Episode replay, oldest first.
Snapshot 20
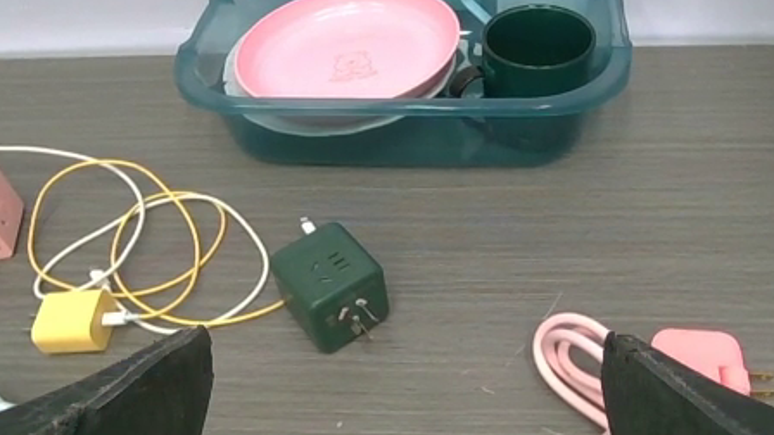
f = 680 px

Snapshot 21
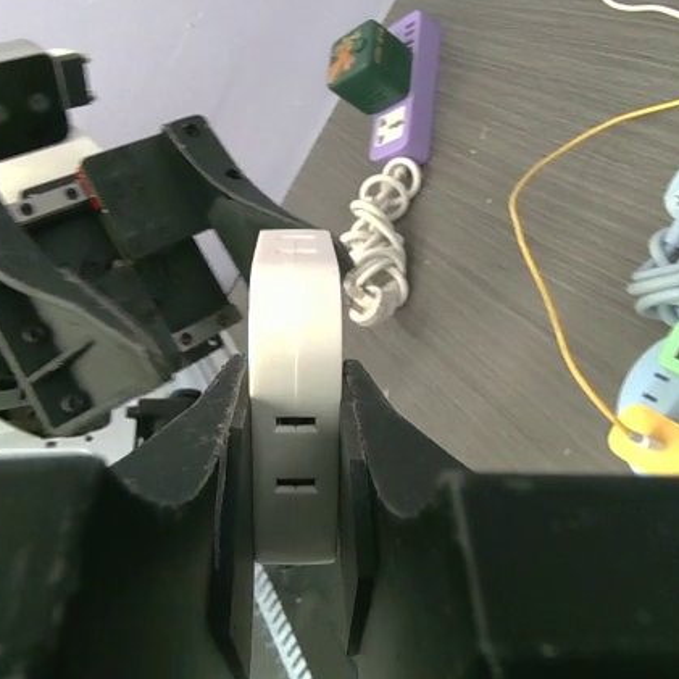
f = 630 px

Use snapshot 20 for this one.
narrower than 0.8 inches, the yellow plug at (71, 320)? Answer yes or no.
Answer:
No.
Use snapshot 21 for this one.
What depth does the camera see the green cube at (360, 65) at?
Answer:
The green cube at (360, 65) sits about 21.7 inches away.
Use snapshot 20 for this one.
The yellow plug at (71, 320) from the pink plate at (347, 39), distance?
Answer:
Just about 13.6 inches.
